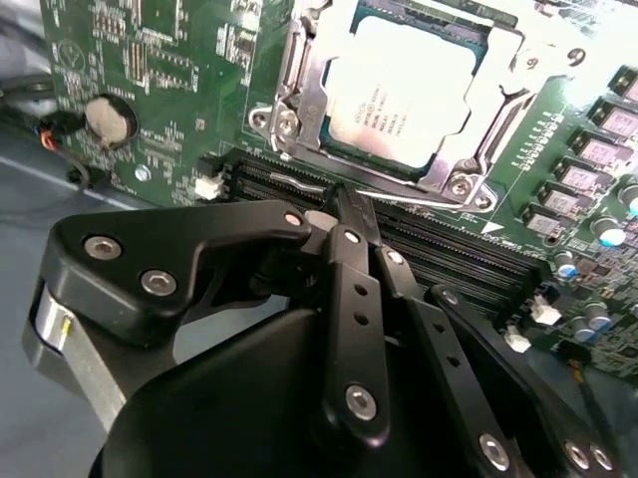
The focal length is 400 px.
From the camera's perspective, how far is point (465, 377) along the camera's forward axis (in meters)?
0.082

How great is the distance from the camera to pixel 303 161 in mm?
165

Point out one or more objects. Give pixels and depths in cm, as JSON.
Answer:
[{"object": "green board", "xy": [170, 90], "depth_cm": 16.2}]

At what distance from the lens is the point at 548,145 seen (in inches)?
5.43

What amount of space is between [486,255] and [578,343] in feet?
0.228

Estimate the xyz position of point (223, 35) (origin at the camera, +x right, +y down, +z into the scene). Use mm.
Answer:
(-35, -74, 144)

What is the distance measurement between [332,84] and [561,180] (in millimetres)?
87

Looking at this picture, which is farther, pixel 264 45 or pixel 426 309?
pixel 264 45

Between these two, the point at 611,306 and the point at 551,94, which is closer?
the point at 551,94

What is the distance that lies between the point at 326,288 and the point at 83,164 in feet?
0.488

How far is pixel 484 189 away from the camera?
0.499ft

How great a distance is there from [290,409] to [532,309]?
0.133 m

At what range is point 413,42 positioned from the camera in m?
0.123

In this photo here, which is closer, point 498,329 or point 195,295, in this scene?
point 195,295

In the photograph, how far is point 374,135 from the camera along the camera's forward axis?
143 mm

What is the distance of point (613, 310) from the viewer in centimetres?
17.0

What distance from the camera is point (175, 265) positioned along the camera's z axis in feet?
0.259

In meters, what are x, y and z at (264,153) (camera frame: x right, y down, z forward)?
(-0.023, -0.035, 0.168)
